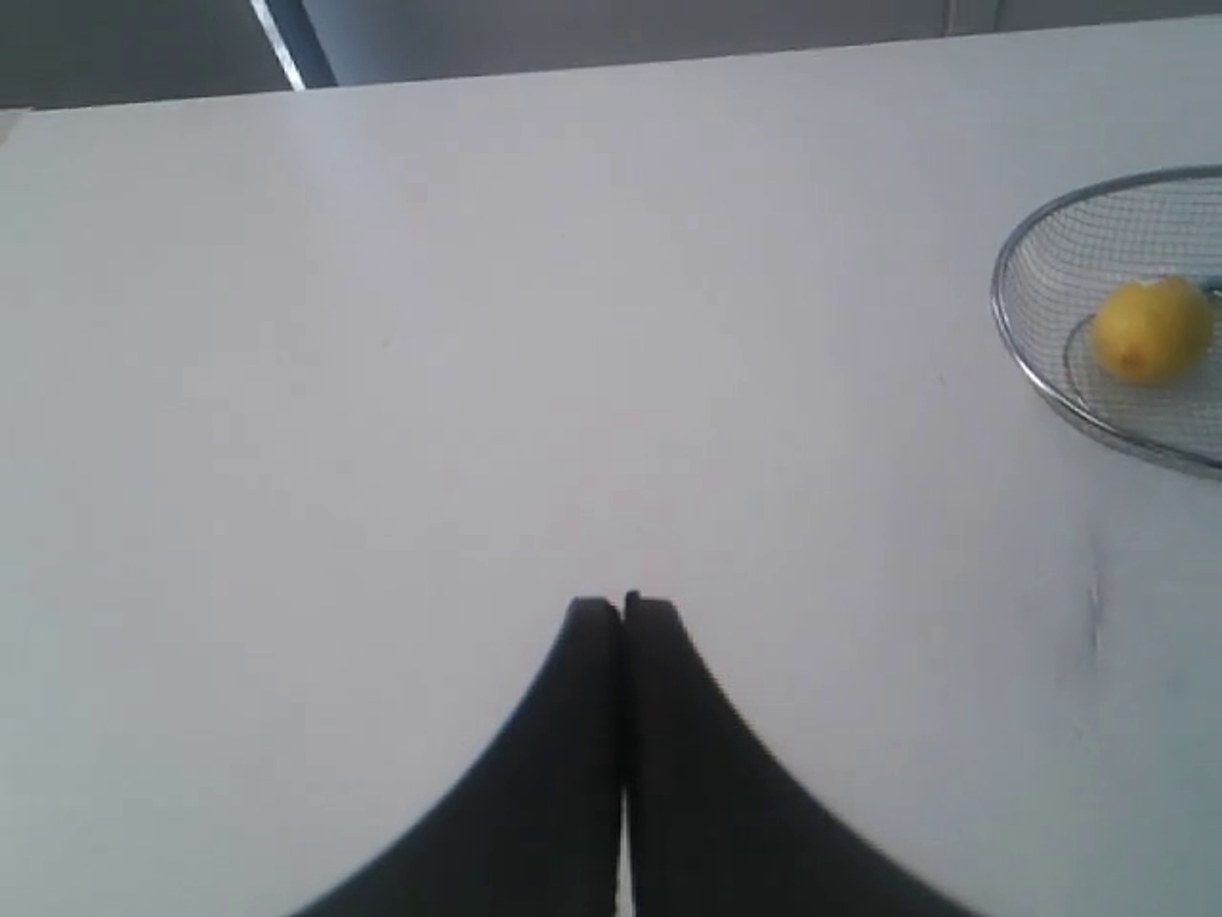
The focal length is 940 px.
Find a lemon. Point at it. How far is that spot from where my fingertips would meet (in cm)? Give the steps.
Where the fingertips would meet: pixel (621, 666), depth ≈ 12.0 cm
Lemon: pixel (1150, 331), depth ≈ 49.8 cm
Ahead = object depth − fingertip depth = 49.8 − 12.0 = 37.8 cm
Right of the fingertips ≈ 28.3 cm
Down from the fingertips ≈ -7.6 cm
Distance = √(ahead² + right² + down²) = √(37.8² + 28.3² + (-7.6)²) = 47.8 cm
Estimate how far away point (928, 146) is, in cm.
68.9
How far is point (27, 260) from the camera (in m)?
0.74
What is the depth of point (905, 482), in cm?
53.4
